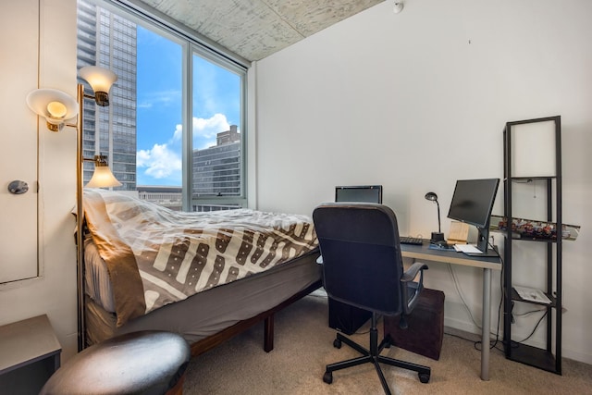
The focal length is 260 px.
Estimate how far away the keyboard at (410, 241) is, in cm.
206.7
